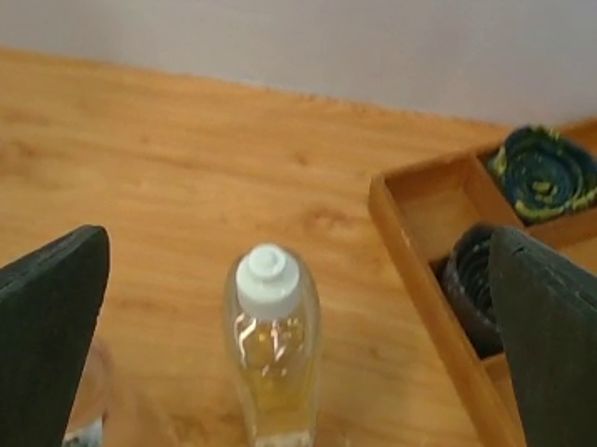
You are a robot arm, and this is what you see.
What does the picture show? It shows a gripper's view of a clear, white-capped bottle on a wooden surface beside a divided wooden tray.
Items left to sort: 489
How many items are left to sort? There are 489 items left to sort.
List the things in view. A white-capped bottle, a wooden tray with compartments, dark coiled items, a wooden surface, two gripper fingers and a blurry see-through object.
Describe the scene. A clear bottle with a white cap and yellowish contents stands on a wooden surface between two dark gripper fingers. To the right is a wooden tray with compartments, holding dark coiled items. A pale wall or surface runs along the top, and another blurry see-through object is at the lower left.
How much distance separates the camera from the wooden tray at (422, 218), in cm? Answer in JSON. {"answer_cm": 55.2}
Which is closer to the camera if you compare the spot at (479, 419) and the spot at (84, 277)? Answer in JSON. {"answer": "spot at (84, 277)"}
